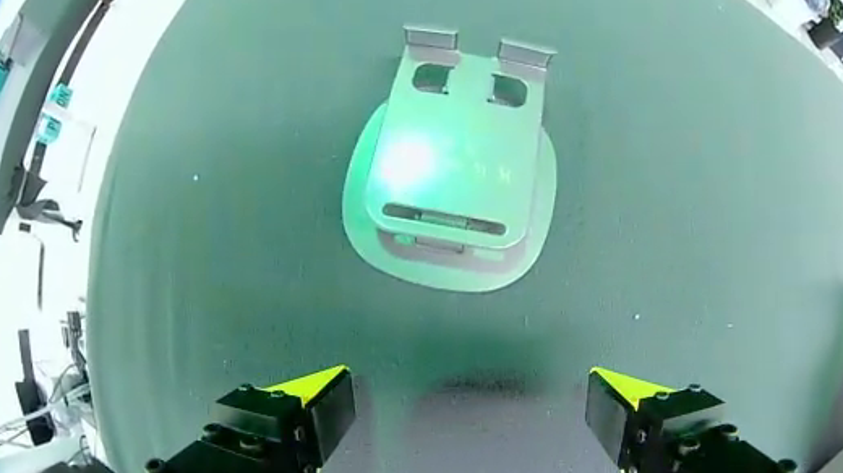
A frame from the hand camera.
> If I'm looking through this camera, how far away is the metal phone stand at [454, 169] in centimetres? A rough figure will do. Return JSON.
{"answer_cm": 11}
> In the real world, how wide is the metal phone stand at [454, 169] in centimetres? A rough figure will do. Return JSON.
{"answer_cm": 8}
